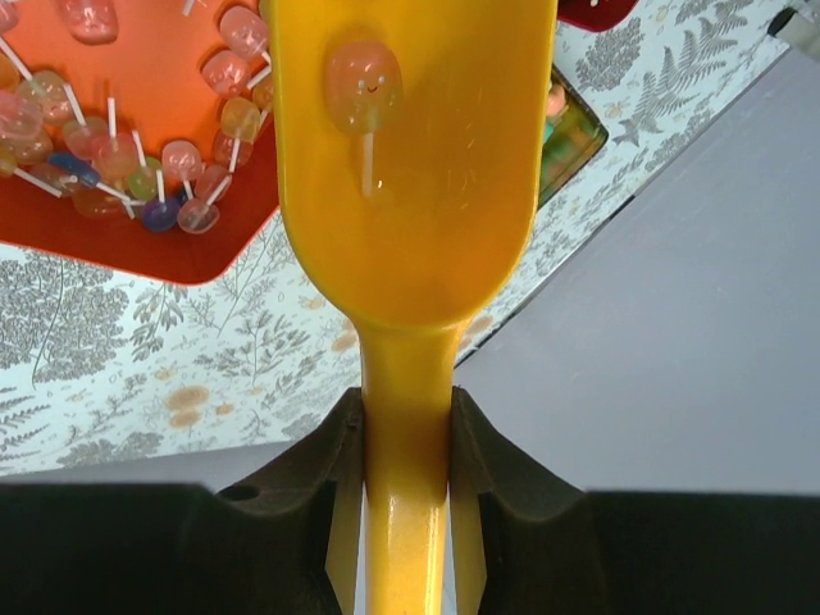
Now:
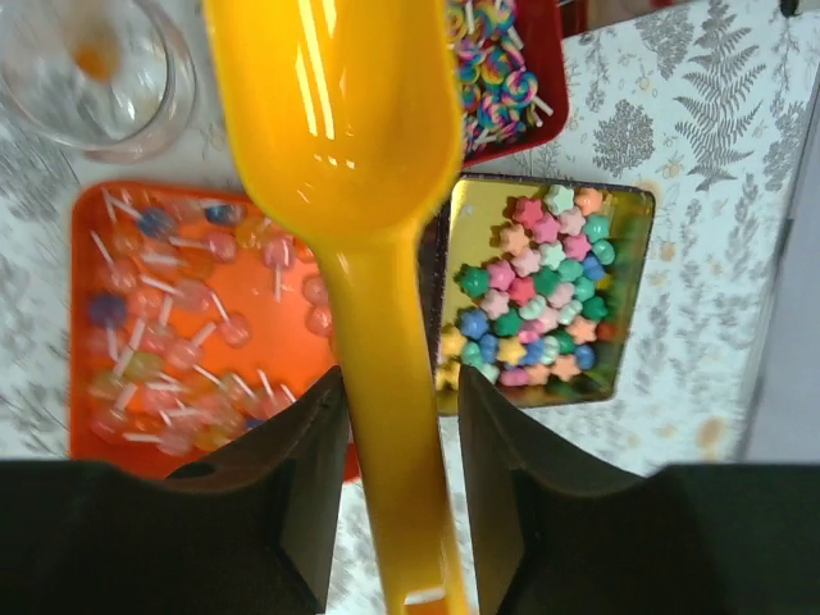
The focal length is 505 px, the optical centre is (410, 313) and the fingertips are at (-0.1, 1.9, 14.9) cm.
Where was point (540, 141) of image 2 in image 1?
[585, 23]
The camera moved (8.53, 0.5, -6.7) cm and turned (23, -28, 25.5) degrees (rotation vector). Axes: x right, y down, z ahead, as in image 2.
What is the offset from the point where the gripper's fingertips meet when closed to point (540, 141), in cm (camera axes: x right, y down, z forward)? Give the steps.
Match in image 1: (585, 23)
Lens distortion: small
Corrected for the turn = (585, 23) rotated by (-23, 28, -25.5) degrees = (740, 107)
Shift in x = 740 - 540 = 200 px
Pixels from centre = 740 - 410 = 330 px
Depth = (focal length * move right - pixels from centre * move ahead) / shift = (505 * 8.53 - 330 * (-6.7)) / 200 = (4307.65 - (-2211)) / 200 = 6518.65 / 200 = 32.6 cm
Right of the camera = (x - centre x) * depth / focal length = (540 - 410) * 32.6 / 505 = 8.4 cm
Down from the camera = (y - centre y) * depth / focal length = (141 - 313) * 32.6 / 505 = -11.1 cm
Offset = (right, down, depth) - fingertips = (8.4, -11.1, 32.6) - (-0.1, 1.9, 14.9) = (8.5, -13.0, 17.7) cm
Between the fingers? no
